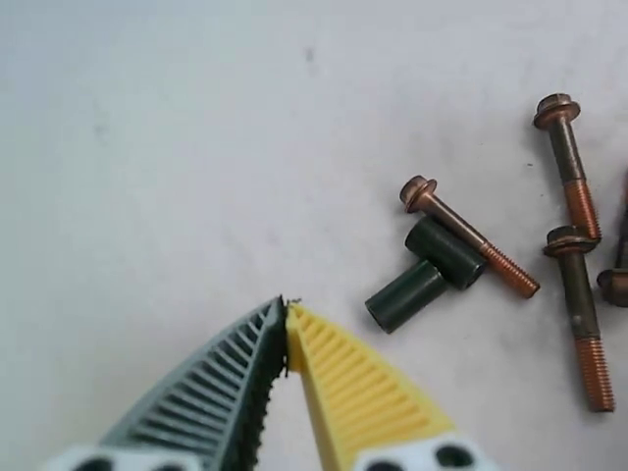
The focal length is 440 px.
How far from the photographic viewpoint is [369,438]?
0.273 feet

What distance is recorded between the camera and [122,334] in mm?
246

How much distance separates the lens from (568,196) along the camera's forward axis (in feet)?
0.68

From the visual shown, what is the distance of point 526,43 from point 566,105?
2.31 inches

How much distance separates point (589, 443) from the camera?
0.17m

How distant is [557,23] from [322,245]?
185 mm

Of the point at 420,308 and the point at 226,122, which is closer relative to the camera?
the point at 420,308

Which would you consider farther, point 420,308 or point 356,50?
point 356,50

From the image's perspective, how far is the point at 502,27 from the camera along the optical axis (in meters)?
0.26

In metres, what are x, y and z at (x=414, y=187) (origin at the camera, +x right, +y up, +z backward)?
(0.049, 0.025, -0.220)

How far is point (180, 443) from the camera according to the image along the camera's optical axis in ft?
0.27

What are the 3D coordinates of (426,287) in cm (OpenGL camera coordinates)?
(5.0, -2.2, -20.0)

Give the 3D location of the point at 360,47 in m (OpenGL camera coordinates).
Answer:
(0.029, 0.121, -0.283)

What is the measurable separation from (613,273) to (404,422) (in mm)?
149

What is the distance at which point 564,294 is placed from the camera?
0.20 meters

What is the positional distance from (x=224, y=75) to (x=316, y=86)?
6.7 cm

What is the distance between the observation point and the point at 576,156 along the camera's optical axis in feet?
0.69

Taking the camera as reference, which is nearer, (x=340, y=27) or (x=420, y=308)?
(x=420, y=308)

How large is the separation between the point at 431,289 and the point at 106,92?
0.902 ft

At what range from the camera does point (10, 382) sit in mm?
252

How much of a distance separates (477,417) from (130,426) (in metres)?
0.15
